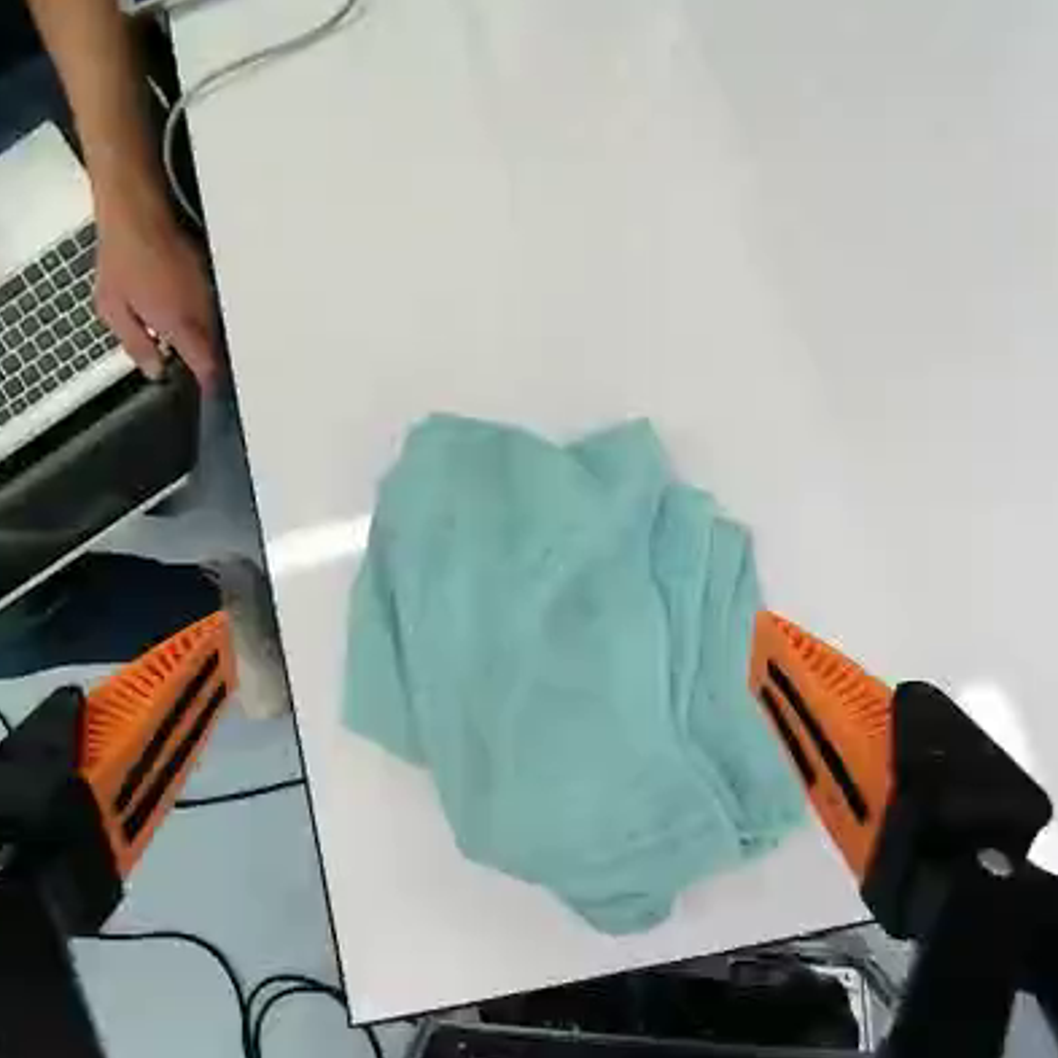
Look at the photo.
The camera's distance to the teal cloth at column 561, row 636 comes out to 25.1 cm.
